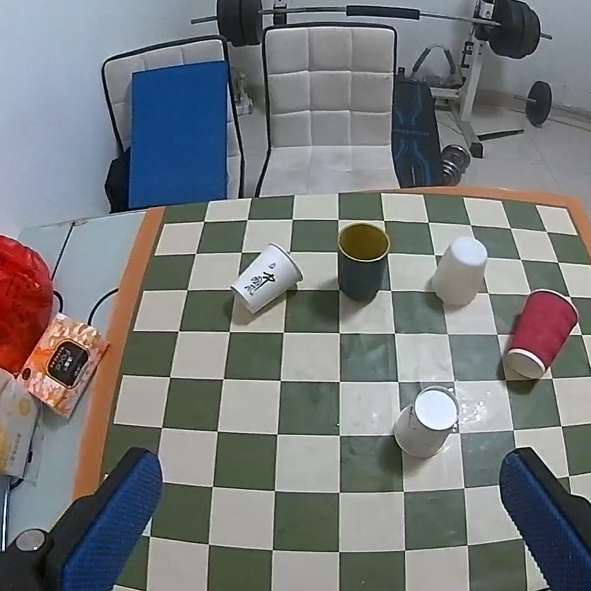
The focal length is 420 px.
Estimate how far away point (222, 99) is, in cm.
104.2
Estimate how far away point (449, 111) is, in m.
2.237
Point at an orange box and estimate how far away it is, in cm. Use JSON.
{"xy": [65, 360], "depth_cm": 49.1}
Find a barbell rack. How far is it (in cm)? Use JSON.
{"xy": [471, 67], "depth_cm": 188.1}
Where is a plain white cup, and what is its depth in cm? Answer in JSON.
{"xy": [458, 269], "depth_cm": 54.5}
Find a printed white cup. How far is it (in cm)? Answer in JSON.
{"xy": [265, 278], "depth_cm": 55.3}
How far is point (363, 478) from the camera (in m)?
0.472
